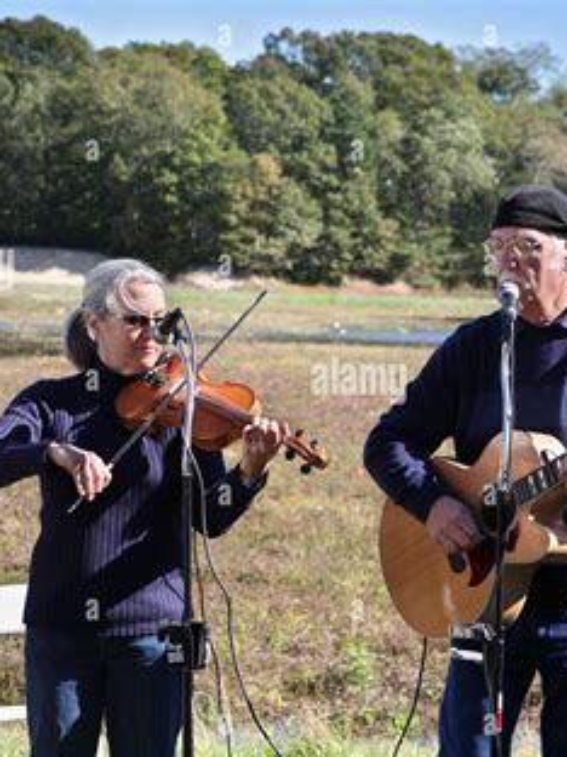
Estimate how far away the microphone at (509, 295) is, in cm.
368.4
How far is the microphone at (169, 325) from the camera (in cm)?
380.0
